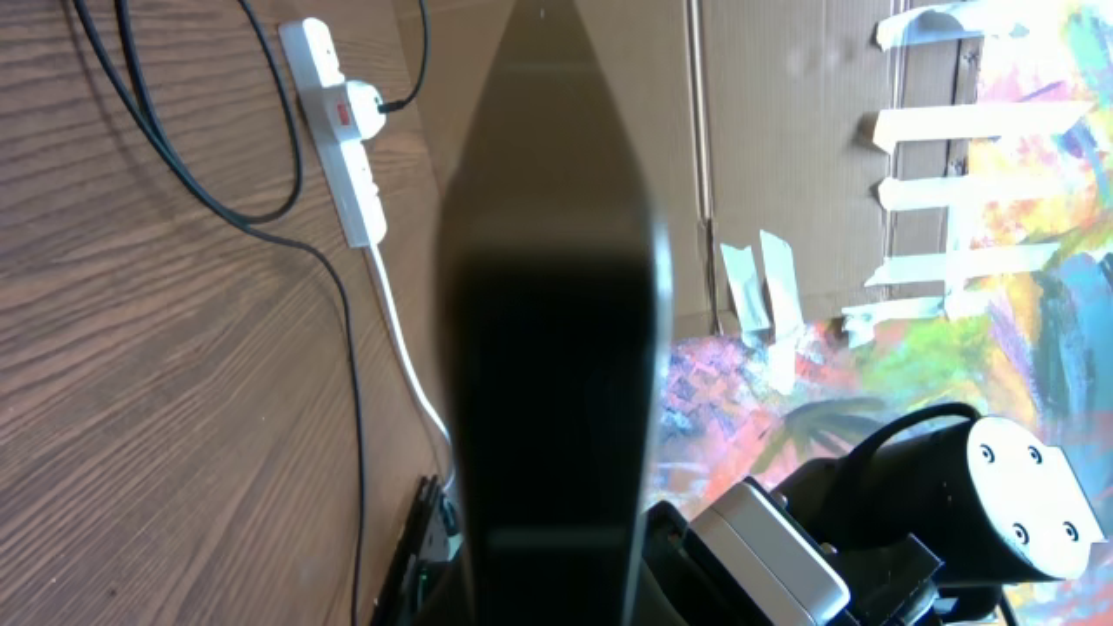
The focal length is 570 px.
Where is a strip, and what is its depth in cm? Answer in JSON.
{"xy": [917, 268], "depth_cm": 100.3}
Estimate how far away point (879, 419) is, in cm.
113.7
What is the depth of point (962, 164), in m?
0.924
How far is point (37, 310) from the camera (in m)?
0.239
